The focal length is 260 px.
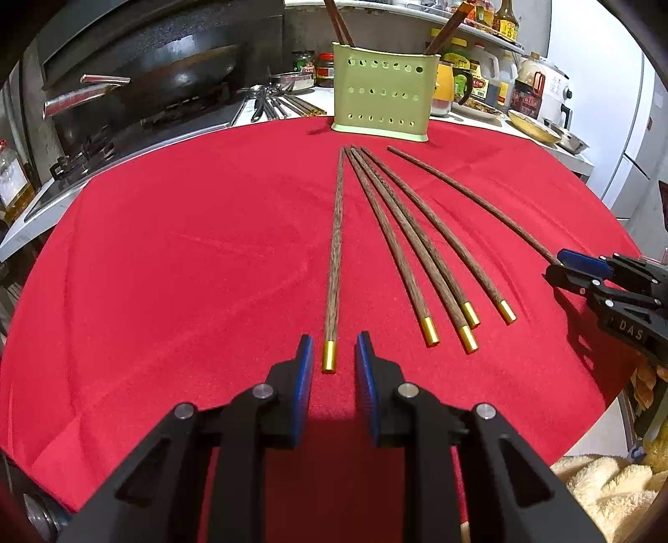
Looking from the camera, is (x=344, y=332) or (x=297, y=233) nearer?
(x=344, y=332)

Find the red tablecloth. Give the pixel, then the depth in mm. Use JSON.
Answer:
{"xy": [188, 250], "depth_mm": 176}

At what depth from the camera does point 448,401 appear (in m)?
0.112

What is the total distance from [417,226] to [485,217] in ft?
0.269

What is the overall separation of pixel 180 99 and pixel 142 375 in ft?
1.890

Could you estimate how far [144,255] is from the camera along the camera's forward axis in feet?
0.568

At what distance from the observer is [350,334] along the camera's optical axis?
0.137 metres

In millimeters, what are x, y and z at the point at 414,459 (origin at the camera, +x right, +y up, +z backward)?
(20, -44, -50)

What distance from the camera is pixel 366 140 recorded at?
0.989 feet

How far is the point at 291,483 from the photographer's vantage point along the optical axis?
0.291ft

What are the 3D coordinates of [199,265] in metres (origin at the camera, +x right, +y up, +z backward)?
(-0.096, 0.012, -0.166)

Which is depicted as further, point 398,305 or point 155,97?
point 155,97

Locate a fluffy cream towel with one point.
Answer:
[605, 492]

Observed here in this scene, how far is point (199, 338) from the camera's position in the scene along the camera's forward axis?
133mm

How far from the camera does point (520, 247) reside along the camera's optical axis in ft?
0.597

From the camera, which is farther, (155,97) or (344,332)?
(155,97)

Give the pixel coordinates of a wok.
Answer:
(166,79)

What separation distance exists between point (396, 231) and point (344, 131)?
0.714 feet

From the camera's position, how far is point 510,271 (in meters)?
0.165

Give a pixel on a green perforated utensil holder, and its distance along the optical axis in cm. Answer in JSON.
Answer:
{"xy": [382, 94], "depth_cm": 26.7}

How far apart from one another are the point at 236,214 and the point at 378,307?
5.51 inches
